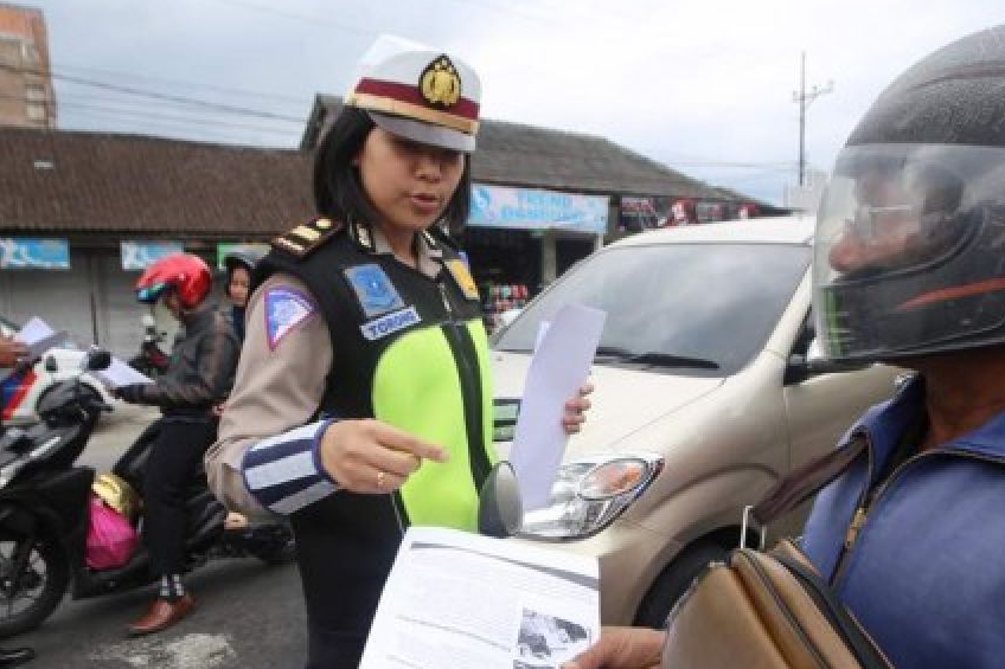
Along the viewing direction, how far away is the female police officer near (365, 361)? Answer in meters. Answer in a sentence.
The depth is 1.67 meters.
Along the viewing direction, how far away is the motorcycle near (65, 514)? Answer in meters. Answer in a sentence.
The depth is 3.65 meters.
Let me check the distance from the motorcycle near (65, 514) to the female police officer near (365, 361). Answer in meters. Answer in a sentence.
The distance is about 2.50 meters.
